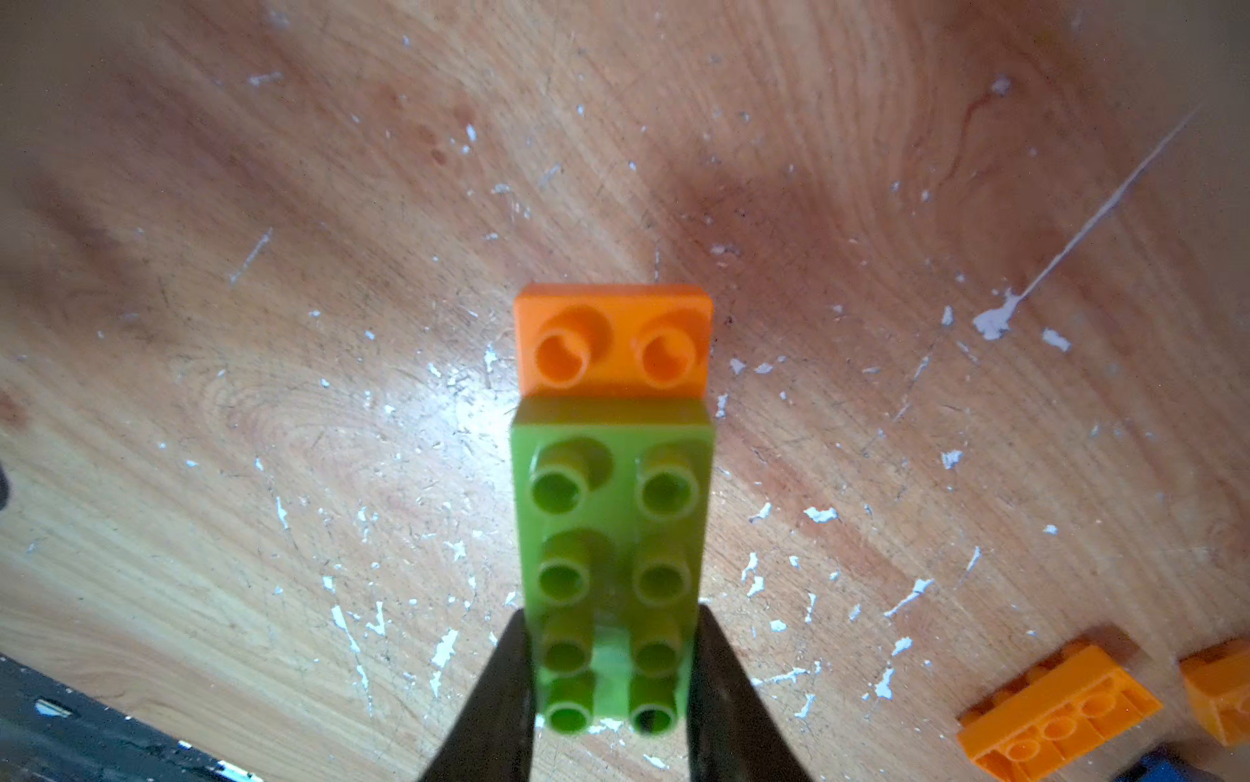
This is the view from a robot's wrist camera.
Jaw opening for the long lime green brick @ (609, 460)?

About 1.3in.

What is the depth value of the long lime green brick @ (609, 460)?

About 2.8in.

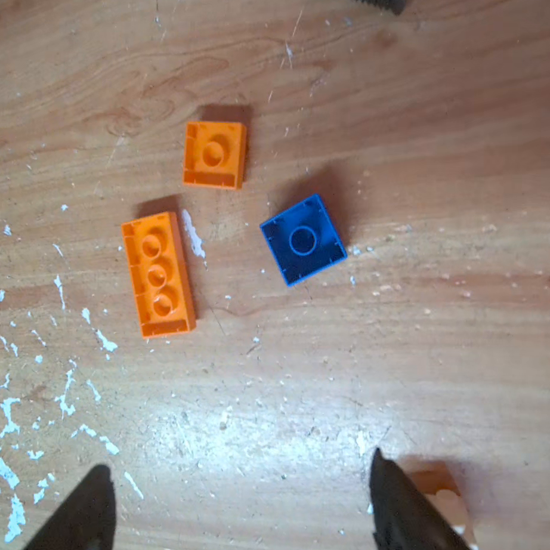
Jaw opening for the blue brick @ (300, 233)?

About 1.2in.

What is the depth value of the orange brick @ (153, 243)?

About 9.1in.

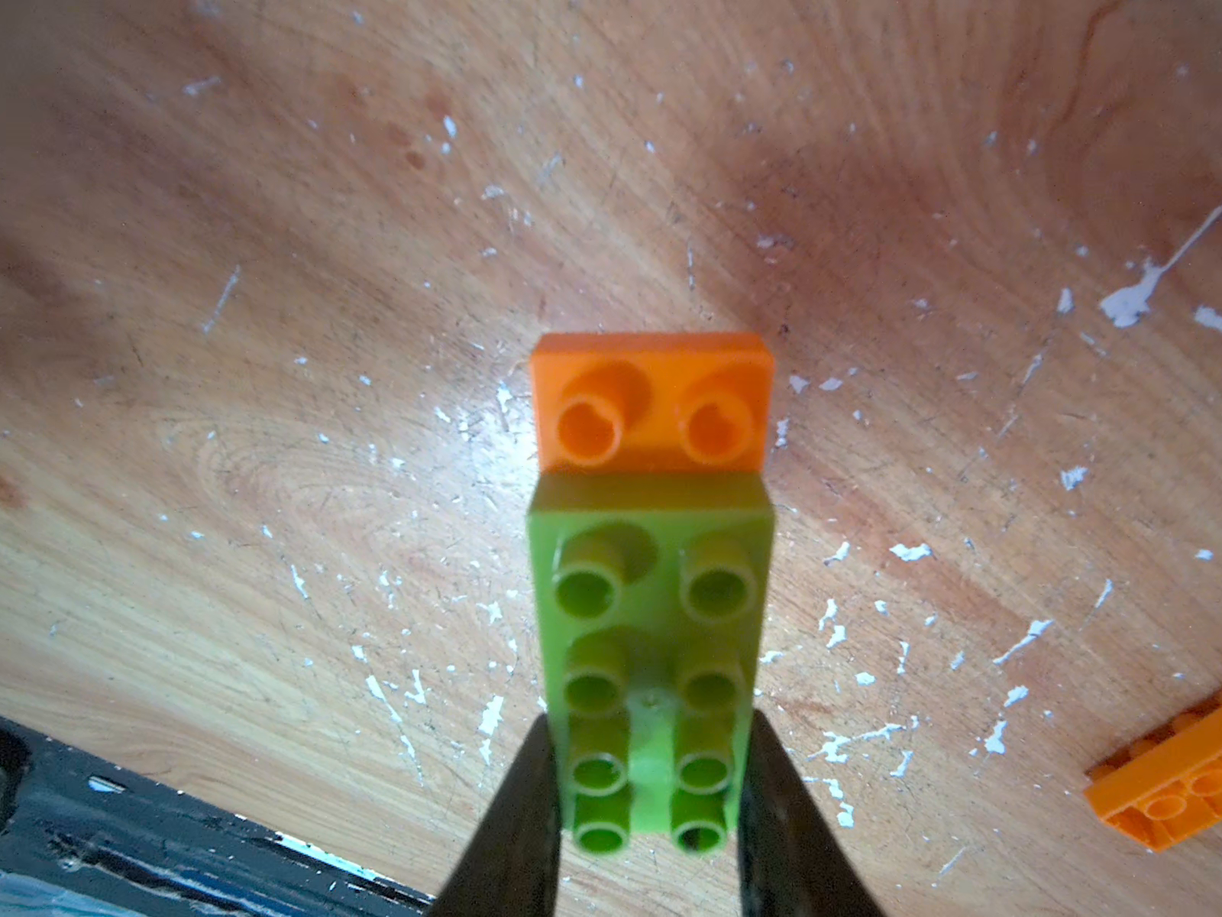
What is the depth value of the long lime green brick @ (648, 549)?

About 2.7in.

